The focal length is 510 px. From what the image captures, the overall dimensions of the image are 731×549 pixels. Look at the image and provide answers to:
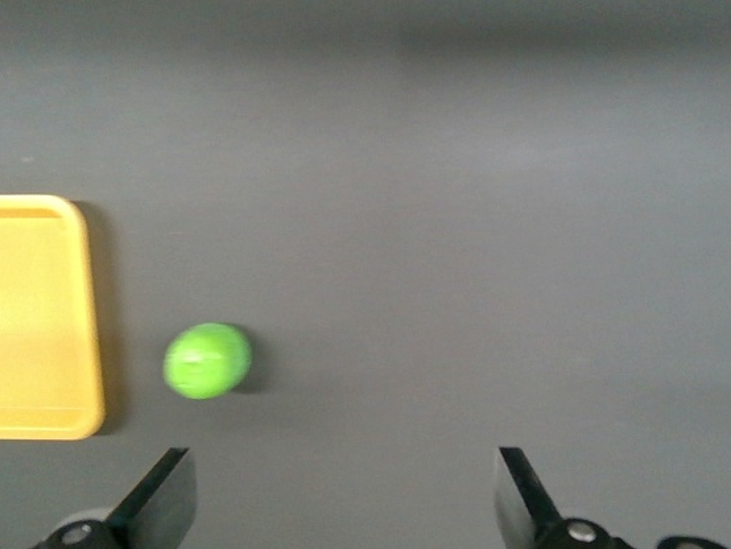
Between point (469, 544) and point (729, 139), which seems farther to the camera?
point (469, 544)

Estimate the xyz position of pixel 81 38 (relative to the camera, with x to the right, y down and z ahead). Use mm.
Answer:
(-288, -238, 520)

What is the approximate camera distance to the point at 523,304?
0.54 metres

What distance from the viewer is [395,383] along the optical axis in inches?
21.94

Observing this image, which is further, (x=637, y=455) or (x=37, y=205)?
(x=637, y=455)

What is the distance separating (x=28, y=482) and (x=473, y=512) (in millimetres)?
523

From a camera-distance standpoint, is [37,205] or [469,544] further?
[469,544]

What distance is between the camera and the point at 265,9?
0.51 metres

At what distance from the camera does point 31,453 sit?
58.9 centimetres

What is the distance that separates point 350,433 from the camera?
22.37 inches

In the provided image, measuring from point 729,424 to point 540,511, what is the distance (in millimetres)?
574

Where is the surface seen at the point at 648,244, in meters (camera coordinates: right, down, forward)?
(0.293, -0.030, 0.524)

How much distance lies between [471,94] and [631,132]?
6.48 inches

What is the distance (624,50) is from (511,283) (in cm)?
25.2

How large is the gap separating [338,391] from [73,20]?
1.540 ft

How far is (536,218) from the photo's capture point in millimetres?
525

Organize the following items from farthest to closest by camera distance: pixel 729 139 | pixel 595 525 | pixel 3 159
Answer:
pixel 3 159 > pixel 729 139 > pixel 595 525

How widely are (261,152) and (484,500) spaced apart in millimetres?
456

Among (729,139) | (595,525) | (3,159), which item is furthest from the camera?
(3,159)

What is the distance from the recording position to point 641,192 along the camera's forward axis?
516 mm

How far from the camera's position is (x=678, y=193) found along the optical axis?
1.689 feet

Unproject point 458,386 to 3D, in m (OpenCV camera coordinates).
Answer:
(0.102, 0.122, 0.554)

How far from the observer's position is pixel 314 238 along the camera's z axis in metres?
0.54
